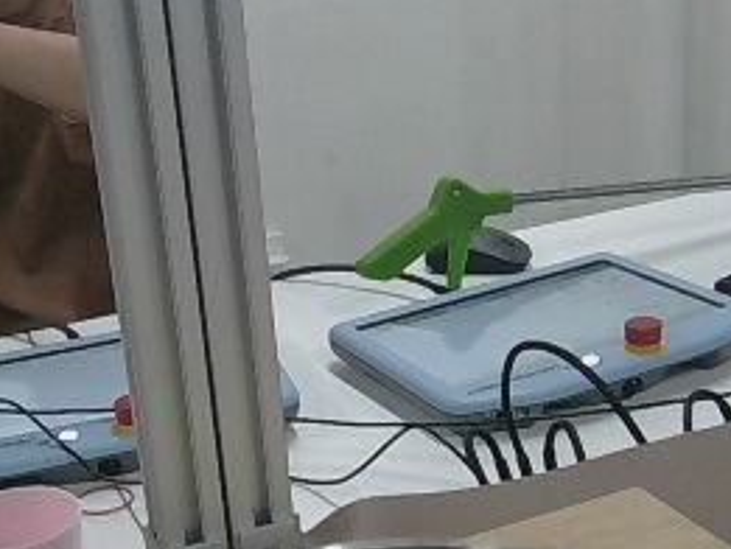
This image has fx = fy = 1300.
At what distance from the camera does the spot at (401,320) appear?
[1] 2094 mm [2] 1119 mm
Answer:
[2] 1119 mm
So how far is the spot at (729,121) from the spot at (525,320)?
[1] 838 mm [2] 1607 mm [3] 228 mm [4] 437 mm
Answer:
[2] 1607 mm
What's the camera depth reading for the spot at (163,373)?
[1] 543 mm [2] 976 mm [3] 302 mm [4] 1754 mm
Answer:
[1] 543 mm
In this picture, how far from the camera is the spot at (525,320)?
[1] 1102 mm [2] 167 mm [3] 587 mm [4] 313 mm
Answer:
[1] 1102 mm
